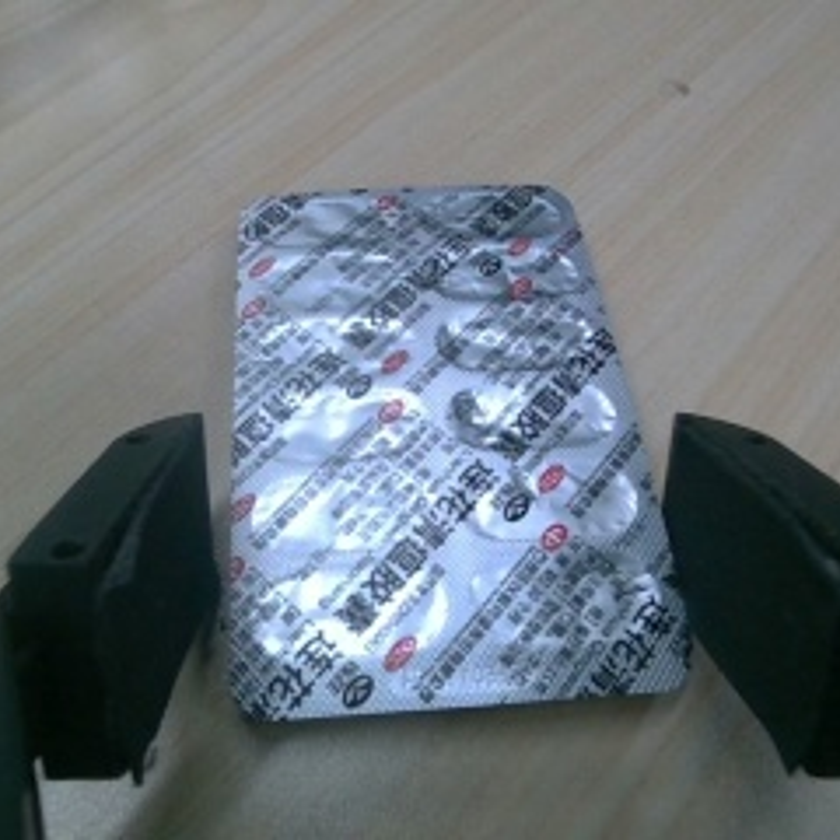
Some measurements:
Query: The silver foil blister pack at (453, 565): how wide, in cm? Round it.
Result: 5 centimeters
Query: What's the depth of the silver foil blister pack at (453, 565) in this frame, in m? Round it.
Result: 0.09 meters
